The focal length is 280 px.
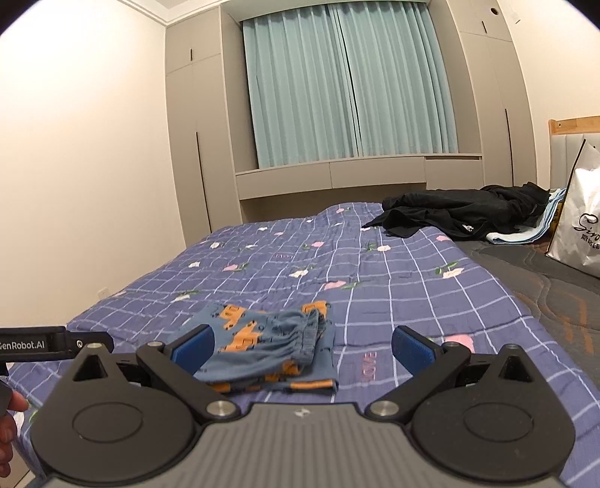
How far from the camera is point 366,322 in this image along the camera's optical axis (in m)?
0.39

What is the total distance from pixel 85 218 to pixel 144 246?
52.9cm

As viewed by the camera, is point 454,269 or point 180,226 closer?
point 454,269

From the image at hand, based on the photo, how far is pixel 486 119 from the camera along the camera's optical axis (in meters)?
1.51

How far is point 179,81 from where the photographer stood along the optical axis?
176.5cm

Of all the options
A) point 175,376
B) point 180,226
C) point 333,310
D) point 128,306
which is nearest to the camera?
point 175,376

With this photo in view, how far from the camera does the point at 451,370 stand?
0.07m

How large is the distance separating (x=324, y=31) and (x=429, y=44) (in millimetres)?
957

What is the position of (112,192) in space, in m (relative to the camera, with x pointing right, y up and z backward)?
(-1.188, 0.422, -1.399)

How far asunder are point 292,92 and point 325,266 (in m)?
2.09

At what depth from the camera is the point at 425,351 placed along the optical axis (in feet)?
0.30

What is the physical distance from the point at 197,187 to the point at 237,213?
1.298 ft

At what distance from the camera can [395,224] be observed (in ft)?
2.93

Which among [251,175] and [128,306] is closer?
[128,306]

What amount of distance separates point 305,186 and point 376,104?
3.288ft

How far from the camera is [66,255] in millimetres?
1064

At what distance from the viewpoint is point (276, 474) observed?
0.123 feet

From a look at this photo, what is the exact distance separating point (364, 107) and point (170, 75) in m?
1.68

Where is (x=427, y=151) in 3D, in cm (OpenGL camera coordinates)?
(105.6, 92.2, -206.9)

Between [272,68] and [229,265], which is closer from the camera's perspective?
[229,265]

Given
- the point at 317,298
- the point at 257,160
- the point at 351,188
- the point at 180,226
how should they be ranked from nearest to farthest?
the point at 317,298, the point at 351,188, the point at 180,226, the point at 257,160

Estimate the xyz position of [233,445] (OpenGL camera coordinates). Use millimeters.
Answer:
(-14, -36, -44)

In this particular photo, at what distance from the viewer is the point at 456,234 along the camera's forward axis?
0.84 meters
